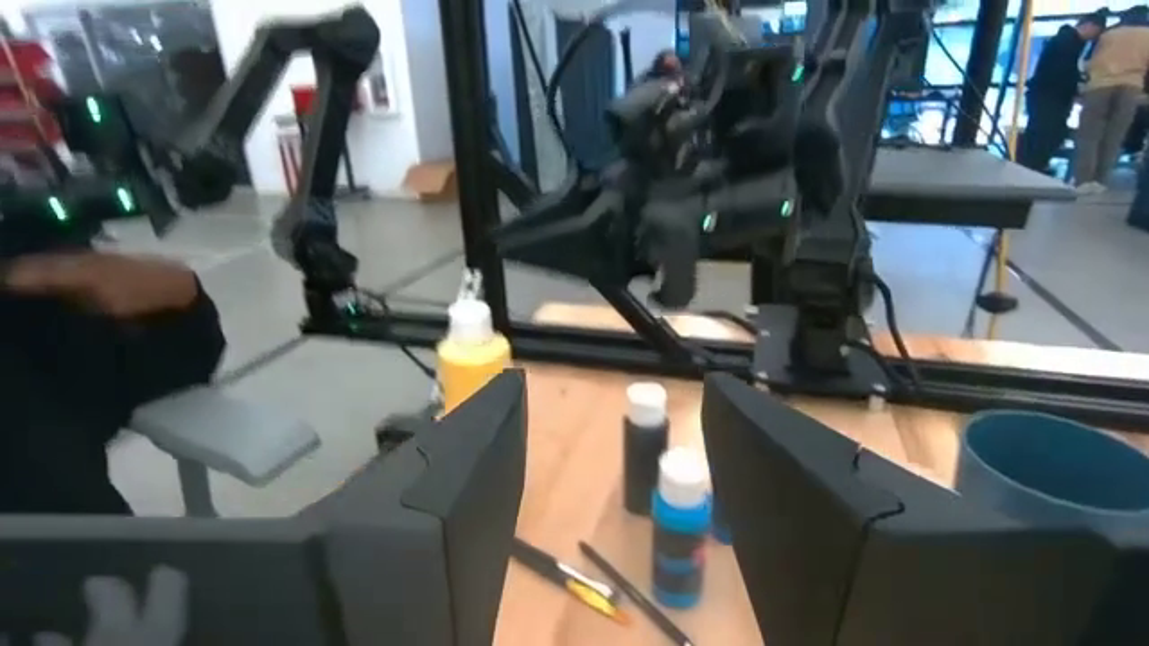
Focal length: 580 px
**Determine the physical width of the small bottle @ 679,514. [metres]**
Probably around 0.031 metres.

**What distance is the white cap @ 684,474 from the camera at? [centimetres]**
It's about 32.8 centimetres away.

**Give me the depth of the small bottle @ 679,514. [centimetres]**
Roughly 33.2 centimetres.

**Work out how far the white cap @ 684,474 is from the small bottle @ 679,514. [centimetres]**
I'd say 2.4 centimetres.

